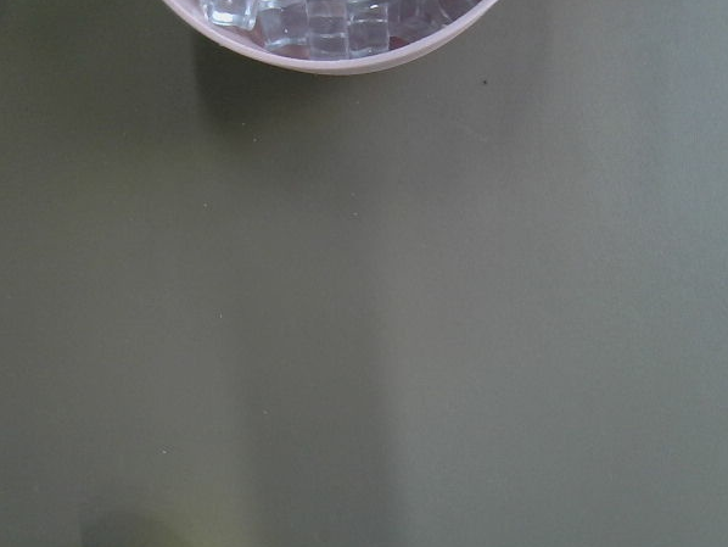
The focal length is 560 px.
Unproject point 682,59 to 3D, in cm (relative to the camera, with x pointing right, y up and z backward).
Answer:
(17.3, 11.7, -30.3)

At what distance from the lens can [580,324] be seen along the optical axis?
0.321 m

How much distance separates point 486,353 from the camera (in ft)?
1.081

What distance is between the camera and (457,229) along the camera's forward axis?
325mm

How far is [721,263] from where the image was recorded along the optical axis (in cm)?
30.9

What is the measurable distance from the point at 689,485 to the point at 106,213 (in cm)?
38.2

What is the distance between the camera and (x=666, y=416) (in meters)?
0.320

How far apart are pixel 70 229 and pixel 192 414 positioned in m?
0.139

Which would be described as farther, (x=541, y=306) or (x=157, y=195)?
(x=157, y=195)

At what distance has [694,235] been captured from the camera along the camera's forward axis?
31.0cm

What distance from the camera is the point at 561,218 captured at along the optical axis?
1.042 ft

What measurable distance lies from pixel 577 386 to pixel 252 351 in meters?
0.194

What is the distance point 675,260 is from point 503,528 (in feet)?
0.607

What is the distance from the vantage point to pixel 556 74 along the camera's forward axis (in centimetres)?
31.1

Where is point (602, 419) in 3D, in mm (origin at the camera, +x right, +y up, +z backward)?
(137, -84, -324)

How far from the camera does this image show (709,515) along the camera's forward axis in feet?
1.055

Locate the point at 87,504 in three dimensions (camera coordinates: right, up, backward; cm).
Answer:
(-18.1, -15.1, -37.0)

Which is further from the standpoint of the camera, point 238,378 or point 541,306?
point 238,378

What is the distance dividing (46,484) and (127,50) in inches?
11.12

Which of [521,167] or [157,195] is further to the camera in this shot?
[157,195]

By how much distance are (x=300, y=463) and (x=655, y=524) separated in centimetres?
21.2
